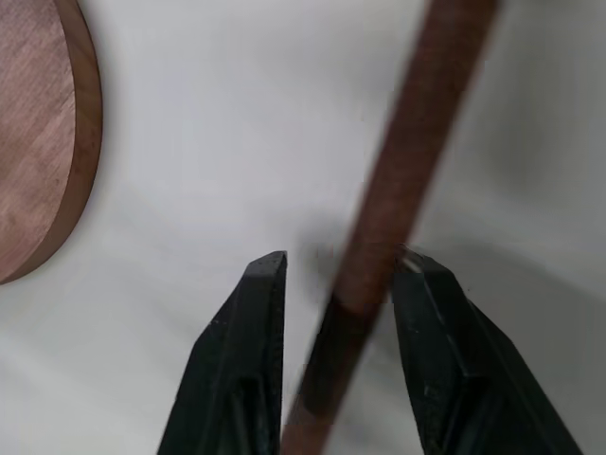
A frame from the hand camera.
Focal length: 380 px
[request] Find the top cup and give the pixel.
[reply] no top cup visible
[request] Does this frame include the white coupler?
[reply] no
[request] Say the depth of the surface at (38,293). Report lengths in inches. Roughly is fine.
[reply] approximately 6 inches
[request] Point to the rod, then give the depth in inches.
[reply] (398,179), 3 inches
